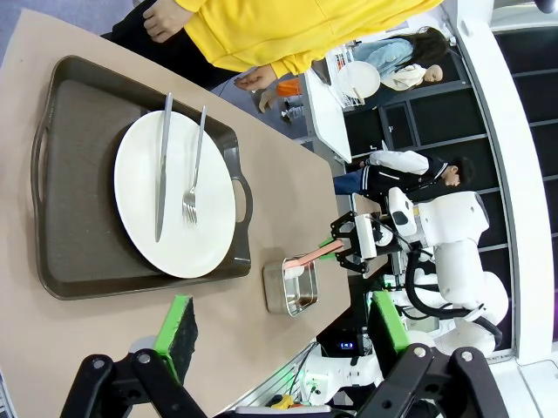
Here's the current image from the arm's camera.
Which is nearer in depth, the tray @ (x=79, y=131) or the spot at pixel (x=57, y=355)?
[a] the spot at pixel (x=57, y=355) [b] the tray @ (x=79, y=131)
[a]
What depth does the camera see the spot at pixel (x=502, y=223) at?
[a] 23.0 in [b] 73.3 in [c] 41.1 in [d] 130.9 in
[d]
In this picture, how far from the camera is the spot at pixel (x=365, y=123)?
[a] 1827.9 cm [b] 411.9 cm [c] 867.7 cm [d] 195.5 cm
[b]
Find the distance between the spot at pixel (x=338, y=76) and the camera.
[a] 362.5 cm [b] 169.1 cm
[b]
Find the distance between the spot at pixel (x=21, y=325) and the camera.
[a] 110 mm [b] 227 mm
[b]
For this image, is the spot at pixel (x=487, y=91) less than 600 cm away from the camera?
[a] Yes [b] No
[a]
